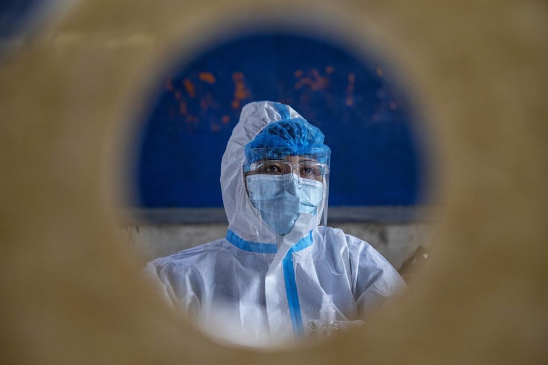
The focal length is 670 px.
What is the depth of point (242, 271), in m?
1.199
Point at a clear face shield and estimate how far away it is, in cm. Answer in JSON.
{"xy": [291, 196], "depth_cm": 118.6}
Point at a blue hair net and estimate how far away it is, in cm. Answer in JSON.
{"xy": [287, 142], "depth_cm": 121.1}
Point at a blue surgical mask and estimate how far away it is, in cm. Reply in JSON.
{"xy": [284, 198], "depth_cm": 119.0}
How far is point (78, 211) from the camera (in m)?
0.601
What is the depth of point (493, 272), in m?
0.609
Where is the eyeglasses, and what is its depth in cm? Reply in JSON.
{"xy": [288, 168], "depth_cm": 121.3}
